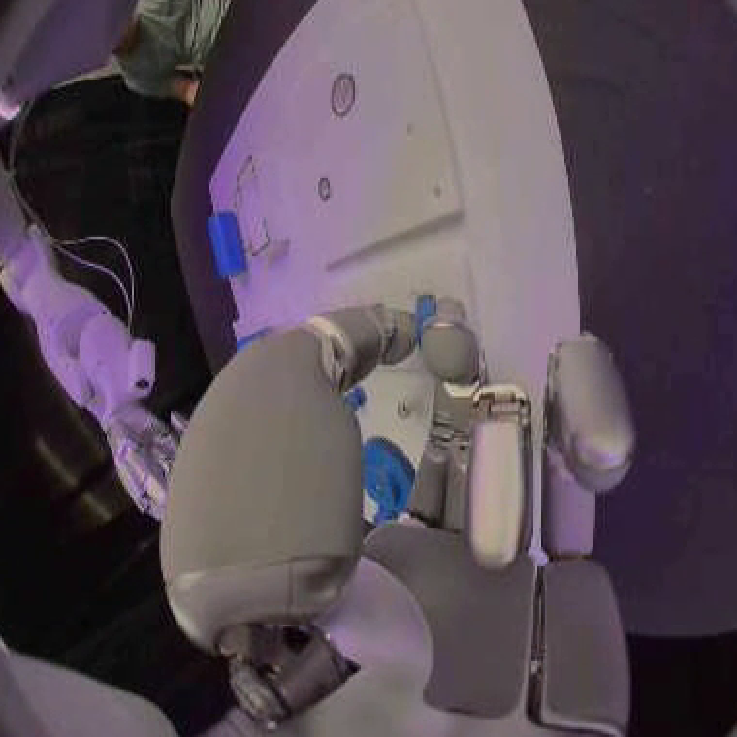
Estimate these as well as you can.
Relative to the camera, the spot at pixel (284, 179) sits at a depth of 19.4 cm.
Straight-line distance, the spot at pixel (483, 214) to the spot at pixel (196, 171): 45.7 cm.
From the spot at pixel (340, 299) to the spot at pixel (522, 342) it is 12.7 cm.
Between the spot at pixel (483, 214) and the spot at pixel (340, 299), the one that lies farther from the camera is the spot at pixel (340, 299).
